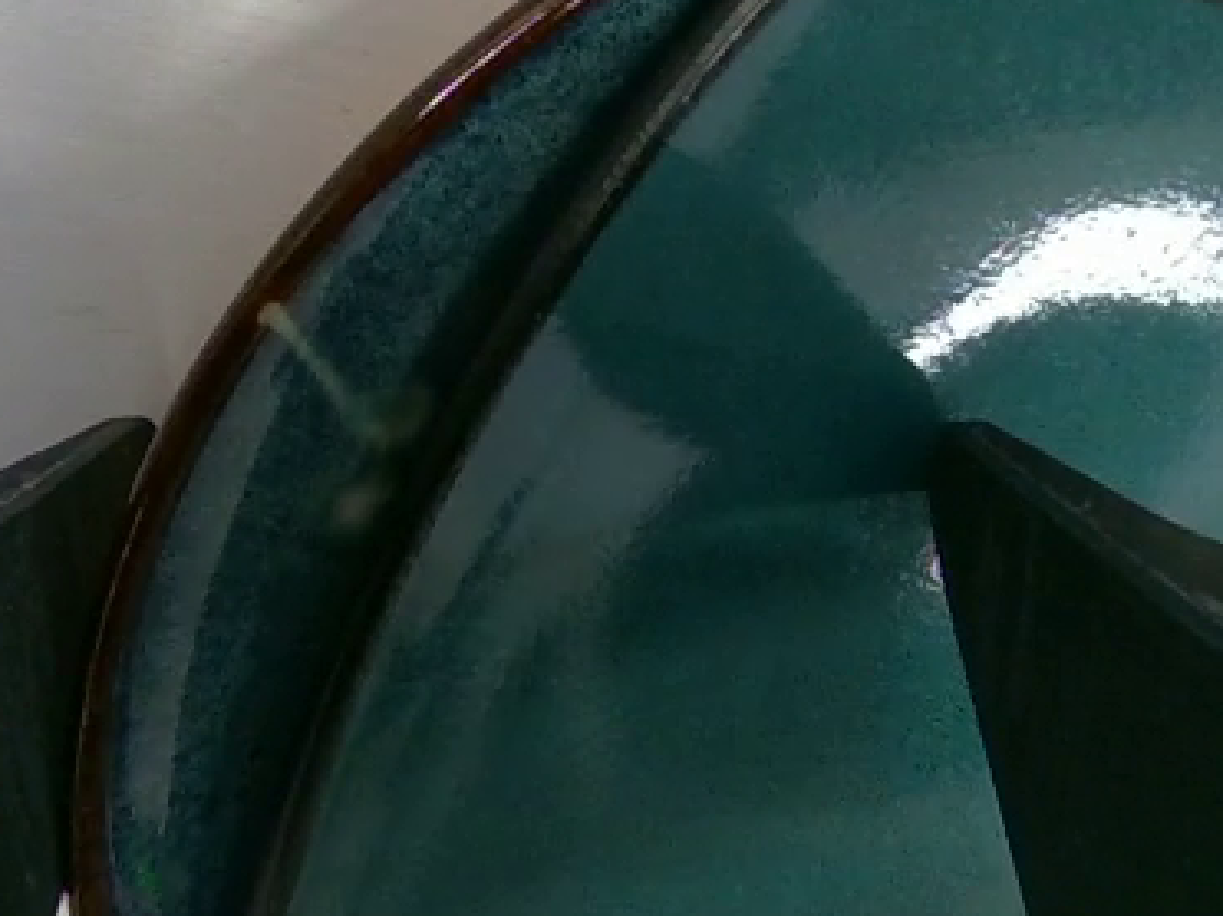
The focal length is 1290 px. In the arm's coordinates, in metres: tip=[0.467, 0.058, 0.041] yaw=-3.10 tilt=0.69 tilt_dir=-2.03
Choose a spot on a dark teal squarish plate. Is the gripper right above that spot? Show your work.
Dark teal squarish plate: pixel (776, 545)
Spot straight below the gripper: (547, 447)
Gap right in the picture ≈ 0.016 m
Gap up in the picture ≈ -0.004 m
Picture right, in the arm's axes = (cos(yaw), sin(yaw)) = (cos(-3.10), sin(-3.10)) = (-0.999, -0.042)
Picture up, in the arm's axes = (-sin(yaw), cos(yaw)) = (0.042, -0.999)
Move = gap right * picture right + gap up * picture up = 0.016 * (-0.999, -0.042) + (-0.004) * (0.042, -0.999) = (-0.016, 0.003) m
Goal = tip + move = (0.467, 0.058) + (-0.016, 0.003) = (0.451, 0.061) m
Distance to move = sqrt((-0.016)^2 + 0.003^2) = 0.016 m
Lined up (within 0.02 m)? 0.016 < 0.02, so yes
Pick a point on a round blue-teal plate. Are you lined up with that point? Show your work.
Round blue-teal plate: pixel (347, 380)
Spot straight below the gripper: (547, 447)
Gap right in the picture ≈ -0.026 m
Gap up in the picture ≈ 0.019 m
Picture right, in the arm's axes = (cos(yaw), sin(yaw)) = (cos(-3.10), sin(-3.10)) = (-0.999, -0.042)
Picture up, in the arm's axes = (-sin(yaw), cos(yaw)) = (0.042, -0.999)
Move = gap right * picture right + gap up * picture up = -0.026 * (-0.999, -0.042) + 0.019 * (0.042, -0.999) = (0.027, -0.018) m
Goal = tip + move = (0.467, 0.058) + (0.027, -0.018) = (0.494, 0.040) m
Distance to move = sqrt(0.027^2 + (-0.018)^2) = 0.032 m
Lined up (within 0.02 m)? 0.032 >= 0.02, so no
